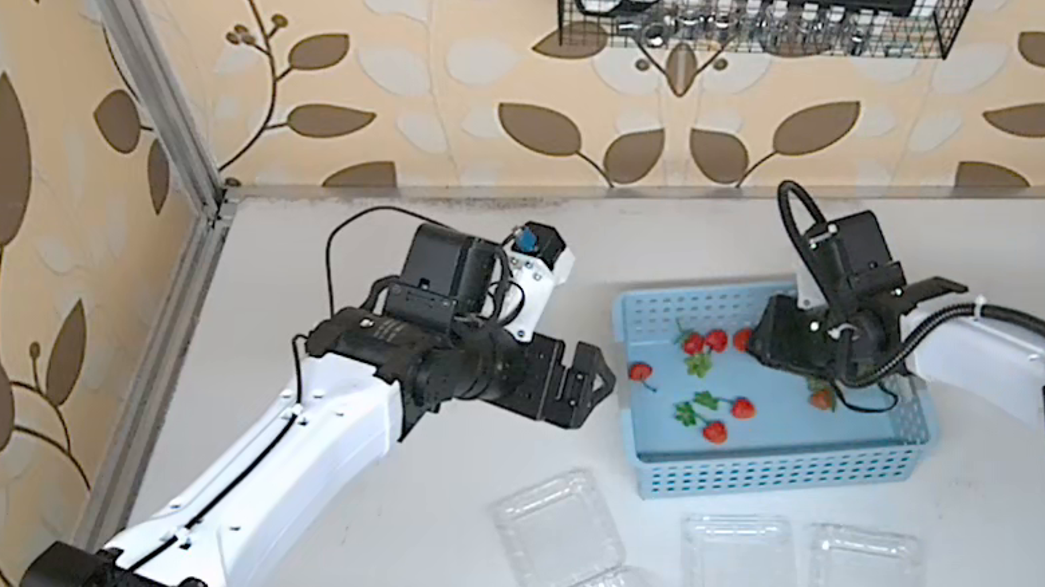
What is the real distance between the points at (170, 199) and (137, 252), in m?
0.149
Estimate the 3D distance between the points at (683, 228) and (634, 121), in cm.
15.4
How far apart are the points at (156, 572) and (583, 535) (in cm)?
53.4
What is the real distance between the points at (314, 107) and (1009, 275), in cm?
86.5
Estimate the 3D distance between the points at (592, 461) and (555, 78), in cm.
45.3
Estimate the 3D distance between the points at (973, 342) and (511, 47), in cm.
63.7
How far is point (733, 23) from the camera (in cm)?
90.7
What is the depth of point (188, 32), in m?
1.107
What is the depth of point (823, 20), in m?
0.900
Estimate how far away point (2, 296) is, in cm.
87.7
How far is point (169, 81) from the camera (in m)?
1.143
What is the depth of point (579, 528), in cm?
95.1
